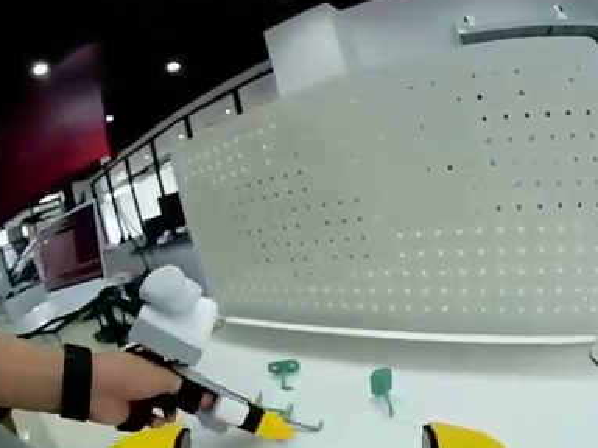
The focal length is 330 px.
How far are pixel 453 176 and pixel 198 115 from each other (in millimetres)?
4734

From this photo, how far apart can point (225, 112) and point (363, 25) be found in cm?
226.7

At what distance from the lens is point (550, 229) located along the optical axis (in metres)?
0.297

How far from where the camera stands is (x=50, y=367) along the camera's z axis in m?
0.180

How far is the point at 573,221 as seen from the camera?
278 mm

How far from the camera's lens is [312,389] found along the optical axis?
1.214 feet

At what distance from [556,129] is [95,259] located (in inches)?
39.84

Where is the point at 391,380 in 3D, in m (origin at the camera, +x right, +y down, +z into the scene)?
(0.103, 0.169, 0.321)

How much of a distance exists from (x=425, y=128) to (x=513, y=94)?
115 mm

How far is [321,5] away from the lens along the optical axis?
2.502m

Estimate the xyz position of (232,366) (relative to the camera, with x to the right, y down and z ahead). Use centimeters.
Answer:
(-10.4, 21.8, 46.8)

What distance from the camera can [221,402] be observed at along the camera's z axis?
242 millimetres

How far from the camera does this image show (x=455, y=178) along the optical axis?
0.352 meters

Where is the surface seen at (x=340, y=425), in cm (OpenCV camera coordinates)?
(4.3, 20.8, 29.4)

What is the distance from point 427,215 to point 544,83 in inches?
8.74

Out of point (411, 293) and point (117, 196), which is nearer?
point (411, 293)

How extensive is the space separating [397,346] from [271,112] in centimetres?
38.2

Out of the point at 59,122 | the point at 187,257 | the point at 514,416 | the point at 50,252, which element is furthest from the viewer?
the point at 187,257

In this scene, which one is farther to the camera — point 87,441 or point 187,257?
point 187,257

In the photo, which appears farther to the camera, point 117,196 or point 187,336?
point 117,196

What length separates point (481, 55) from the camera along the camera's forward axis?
29.5 cm

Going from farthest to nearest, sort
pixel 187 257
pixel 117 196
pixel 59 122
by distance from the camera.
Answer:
1. pixel 117 196
2. pixel 187 257
3. pixel 59 122

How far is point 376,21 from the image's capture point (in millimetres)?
2540
